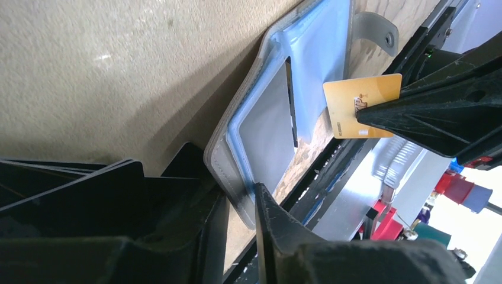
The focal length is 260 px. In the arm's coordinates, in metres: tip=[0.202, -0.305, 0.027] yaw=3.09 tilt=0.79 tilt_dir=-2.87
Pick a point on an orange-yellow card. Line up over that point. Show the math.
Orange-yellow card: pixel (353, 94)
Where the gripper would land: (221, 170)
Error right in the image ≈ 0.117 m
Error up in the image ≈ 0.023 m
Image right, in the arm's axes = (cos(yaw), sin(yaw)) = (cos(3.09), sin(3.09)) = (-0.999, 0.052)
Image up, in the arm's axes = (-sin(yaw), cos(yaw)) = (-0.052, -0.999)
Move = error right * image right + error up * image up = 0.117 * (-0.999, 0.052) + 0.023 * (-0.052, -0.999) = (-0.118, -0.017) m
Goal = tip + move = (0.202, -0.305) + (-0.118, -0.017) = (0.084, -0.322) m
Distance to move = sqrt((-0.118)^2 + (-0.017)^2) = 0.119 m
Lined up already (within 0.02 m)? 0.119 >= 0.02, so no
